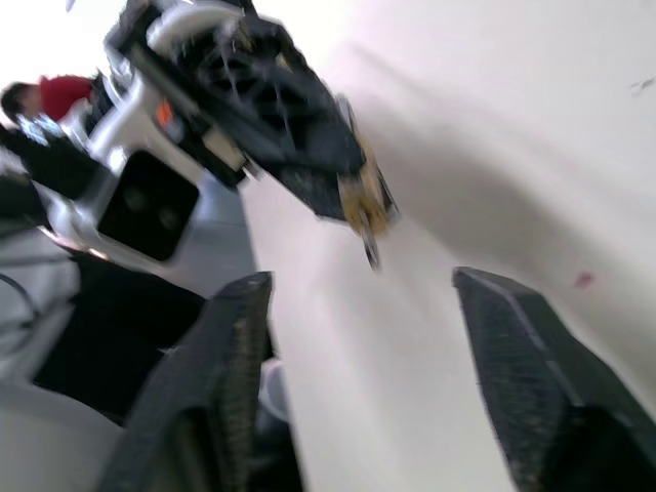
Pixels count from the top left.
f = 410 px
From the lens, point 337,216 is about 0.124 metres away.
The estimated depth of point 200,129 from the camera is 0.159 metres.
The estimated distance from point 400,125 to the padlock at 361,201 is 0.176 metres.
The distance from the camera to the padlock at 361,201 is 0.108 metres.
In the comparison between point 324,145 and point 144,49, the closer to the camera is point 324,145.
